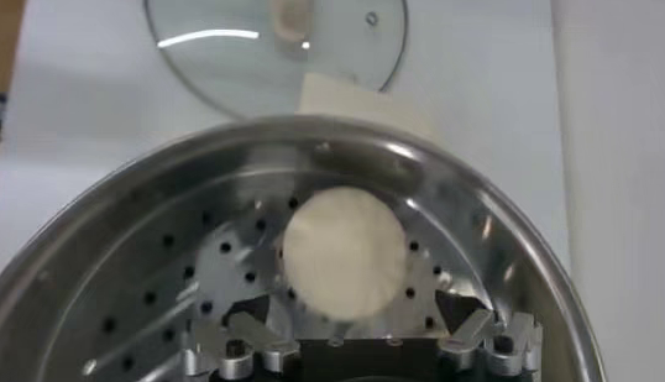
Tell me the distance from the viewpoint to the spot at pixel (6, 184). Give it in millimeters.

365 mm or so.

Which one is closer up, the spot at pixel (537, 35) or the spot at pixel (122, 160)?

the spot at pixel (122, 160)

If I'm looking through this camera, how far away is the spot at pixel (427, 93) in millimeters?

472 mm.

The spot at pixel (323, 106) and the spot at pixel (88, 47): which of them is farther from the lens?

The spot at pixel (88, 47) is the farther one.

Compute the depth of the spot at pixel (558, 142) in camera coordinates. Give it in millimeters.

The spot at pixel (558, 142) sits about 497 mm away.

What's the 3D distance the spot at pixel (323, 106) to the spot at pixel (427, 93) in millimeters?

About 292 mm.

